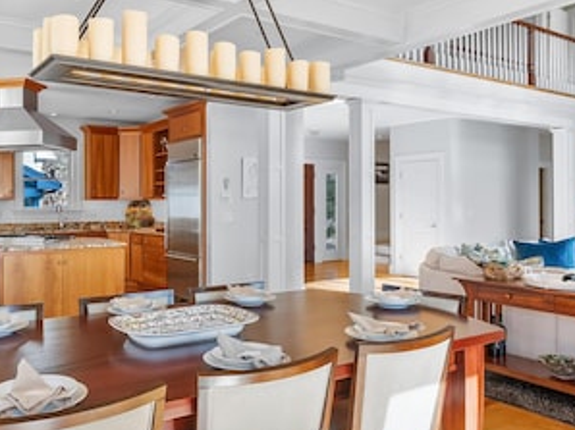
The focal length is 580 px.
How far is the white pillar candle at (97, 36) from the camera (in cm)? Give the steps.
Endpoints: (99, 16), (99, 60)
Physical size ≈ 16.0 cm
Size in the image = 60 − 16 = 44 px
Distance = focal length × physical size ÷ size in the image = 580 × 16.0 ÷ 44 = 210.9 cm
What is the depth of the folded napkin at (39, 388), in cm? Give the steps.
Endpoints: (17, 364), (60, 396)
Physical size ≈ 13.3 cm
Size in the image = √((60 − 17)² + (396 − 364)²) = 54 px
Distance = focal length × physical size ÷ size in the image = 580 × 13.3 ÷ 54 = 142.9 cm
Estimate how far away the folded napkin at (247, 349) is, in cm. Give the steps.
Endpoints: (216, 342), (287, 358)
Physical size ≈ 22.1 cm
Size in the image = √((287 − 216)² + (358 − 342)²) = 73 px
Distance = focal length × physical size ÷ size in the image = 580 × 22.1 ÷ 73 = 175.6 cm
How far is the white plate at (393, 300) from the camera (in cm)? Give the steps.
Endpoints: (366, 299), (419, 301)
Physical size ≈ 24.8 cm
Size in the image = √((419 − 366)² + (301 − 299)²) = 53 px
Distance = focal length × physical size ÷ size in the image = 580 × 24.8 ÷ 53 = 271.4 cm
